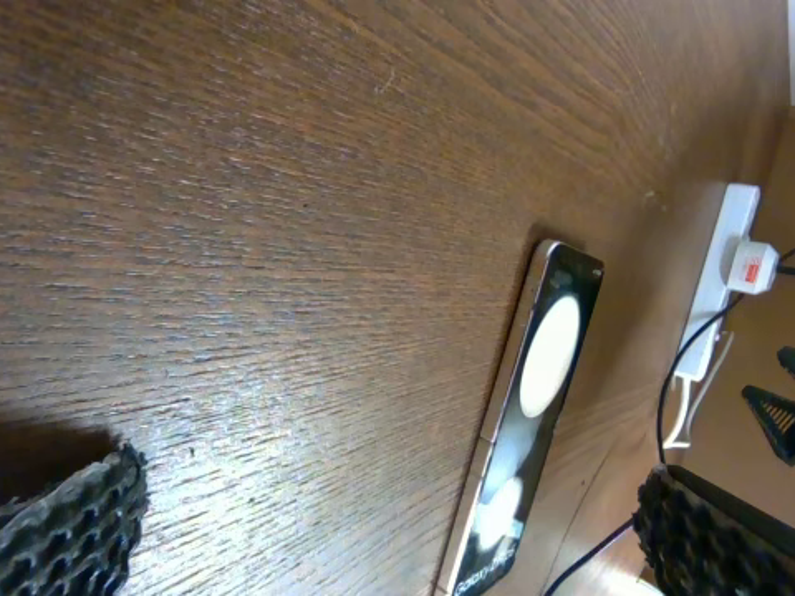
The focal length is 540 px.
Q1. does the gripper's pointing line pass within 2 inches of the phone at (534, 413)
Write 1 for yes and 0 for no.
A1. 0

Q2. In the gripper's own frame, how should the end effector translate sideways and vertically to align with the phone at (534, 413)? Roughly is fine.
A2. right: 2 inches, then down: 3 inches

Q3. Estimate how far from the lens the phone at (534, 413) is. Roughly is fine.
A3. 9 inches

